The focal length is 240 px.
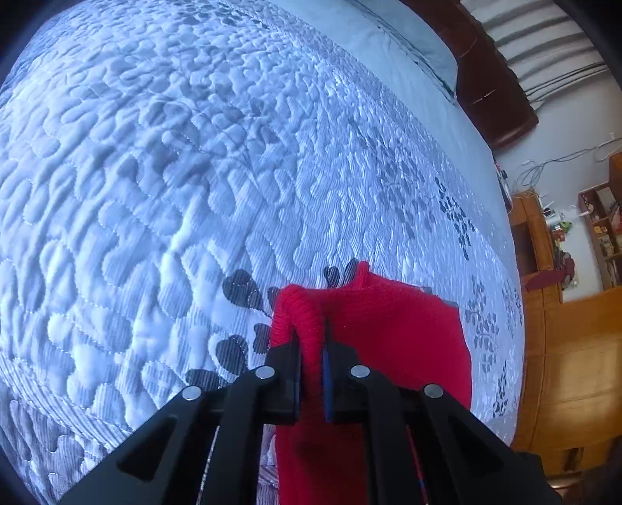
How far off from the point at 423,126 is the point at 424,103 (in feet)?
0.650

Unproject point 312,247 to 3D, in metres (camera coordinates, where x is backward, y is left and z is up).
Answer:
(-0.179, -0.002, 0.013)

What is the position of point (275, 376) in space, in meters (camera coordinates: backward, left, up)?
(-0.076, 0.012, -0.039)

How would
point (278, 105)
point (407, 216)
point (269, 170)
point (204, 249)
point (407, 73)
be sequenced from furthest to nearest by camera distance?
point (407, 73), point (407, 216), point (278, 105), point (269, 170), point (204, 249)

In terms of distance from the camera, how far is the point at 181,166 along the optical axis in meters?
0.124

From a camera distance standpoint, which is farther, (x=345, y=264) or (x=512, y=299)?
(x=512, y=299)

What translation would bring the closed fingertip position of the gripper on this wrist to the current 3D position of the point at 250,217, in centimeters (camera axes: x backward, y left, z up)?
(-1.9, 3.8, 6.5)

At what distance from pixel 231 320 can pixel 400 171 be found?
322 mm

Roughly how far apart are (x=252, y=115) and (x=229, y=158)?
0.060m

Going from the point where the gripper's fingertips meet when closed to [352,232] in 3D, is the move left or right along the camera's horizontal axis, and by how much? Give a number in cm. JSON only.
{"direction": "right", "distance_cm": 3.8}

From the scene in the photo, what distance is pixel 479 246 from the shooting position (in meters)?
0.485

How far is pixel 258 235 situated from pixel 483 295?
514mm

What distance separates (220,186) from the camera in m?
0.140

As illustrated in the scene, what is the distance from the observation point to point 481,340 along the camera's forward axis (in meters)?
0.374

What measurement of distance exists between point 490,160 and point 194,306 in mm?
1675

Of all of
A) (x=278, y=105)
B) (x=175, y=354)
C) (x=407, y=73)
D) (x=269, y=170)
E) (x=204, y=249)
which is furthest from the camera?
(x=407, y=73)

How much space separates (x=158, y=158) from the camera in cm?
11.4

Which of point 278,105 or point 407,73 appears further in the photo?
point 407,73

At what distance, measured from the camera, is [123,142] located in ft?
0.323

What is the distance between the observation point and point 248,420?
2.11 inches

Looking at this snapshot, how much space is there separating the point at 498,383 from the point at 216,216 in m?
0.662

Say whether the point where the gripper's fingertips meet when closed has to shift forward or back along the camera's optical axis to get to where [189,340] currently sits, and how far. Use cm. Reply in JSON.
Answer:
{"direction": "back", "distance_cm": 2.6}

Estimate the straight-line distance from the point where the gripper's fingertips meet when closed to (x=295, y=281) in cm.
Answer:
3.8

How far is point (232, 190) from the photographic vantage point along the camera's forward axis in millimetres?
146

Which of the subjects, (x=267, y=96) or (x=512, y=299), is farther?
(x=512, y=299)

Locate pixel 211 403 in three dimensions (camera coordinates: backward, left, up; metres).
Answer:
(-0.063, 0.032, -0.045)

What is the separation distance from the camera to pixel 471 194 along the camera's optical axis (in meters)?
0.559
